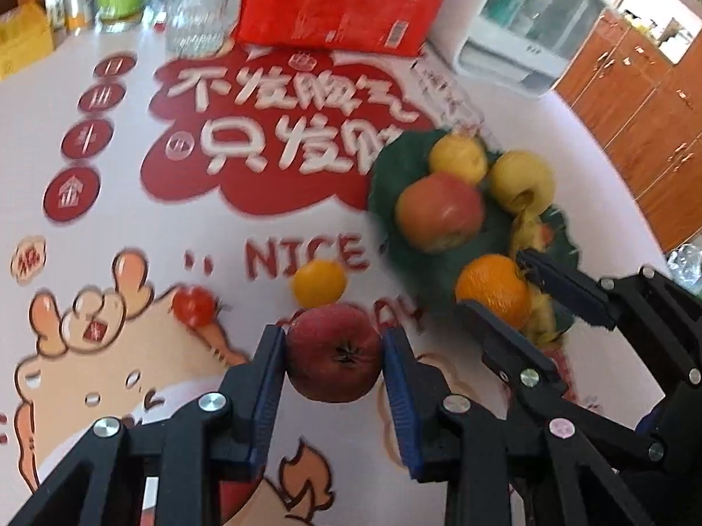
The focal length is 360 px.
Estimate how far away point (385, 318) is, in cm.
25.2
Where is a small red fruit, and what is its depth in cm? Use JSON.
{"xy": [335, 346], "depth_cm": 10.8}
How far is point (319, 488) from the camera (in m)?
0.180
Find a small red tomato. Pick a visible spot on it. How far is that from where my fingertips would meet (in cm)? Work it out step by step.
Where the fingertips would meet: at (327, 339), depth: about 13.1 cm
Small red tomato: at (193, 304), depth: about 20.1 cm
Forward = object depth - fingertip depth = 20.1 - 13.1 = 7.0 cm
Right of the fingertips: about -8.0 cm
Down from the fingertips: about 0.0 cm
Total distance = sqrt(forward^2 + right^2 + down^2) = sqrt(7.0^2 + (-8.0)^2 + 0.0^2) = 10.6 cm
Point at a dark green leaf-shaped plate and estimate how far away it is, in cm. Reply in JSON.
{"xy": [432, 276], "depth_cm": 26.4}
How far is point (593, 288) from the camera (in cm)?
12.5
